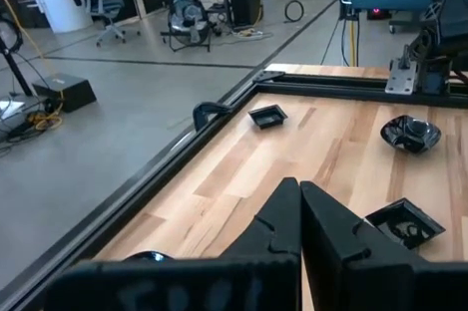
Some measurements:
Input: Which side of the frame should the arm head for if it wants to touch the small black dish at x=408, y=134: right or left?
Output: right
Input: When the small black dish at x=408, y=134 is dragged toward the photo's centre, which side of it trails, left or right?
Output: right
